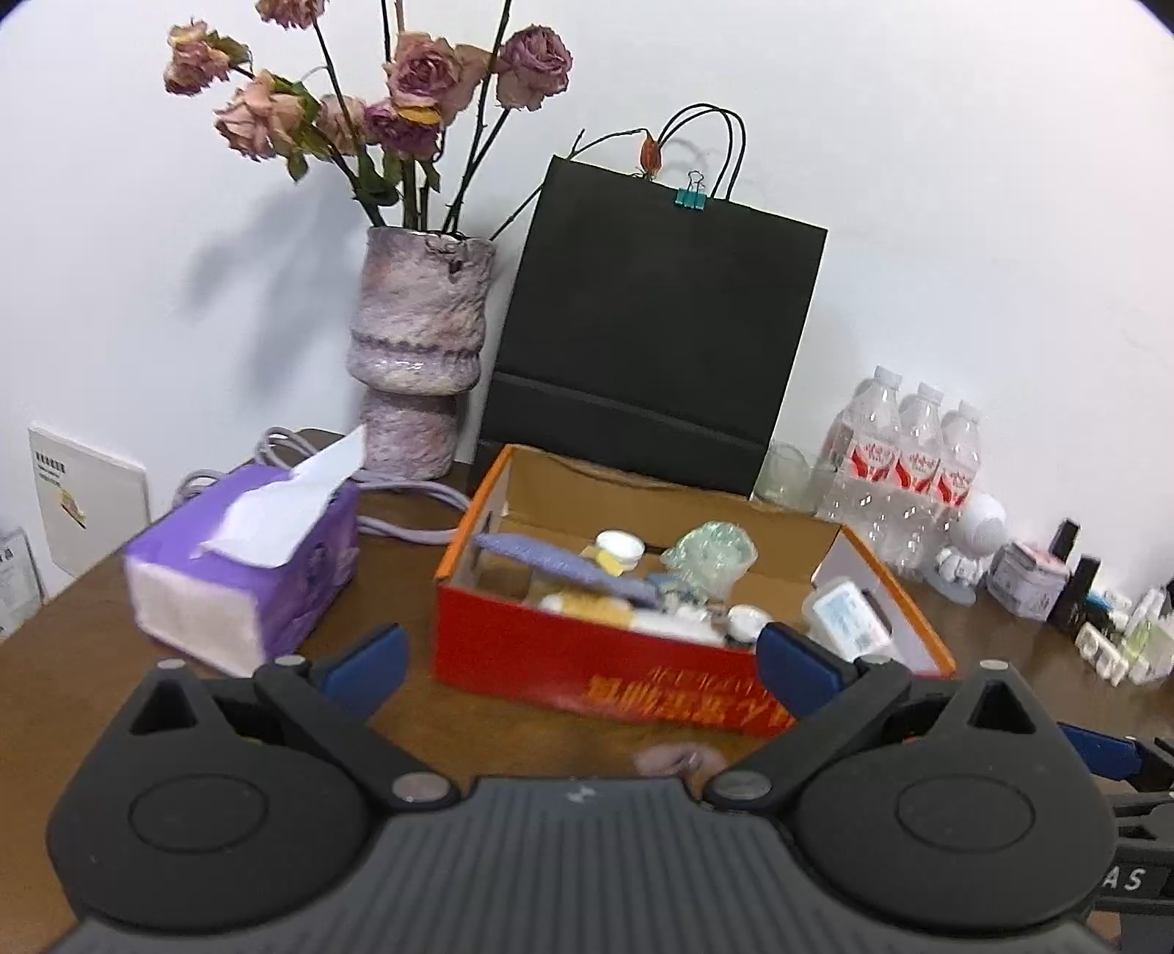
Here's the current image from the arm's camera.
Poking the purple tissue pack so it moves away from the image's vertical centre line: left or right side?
right
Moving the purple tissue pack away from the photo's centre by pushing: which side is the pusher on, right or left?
right
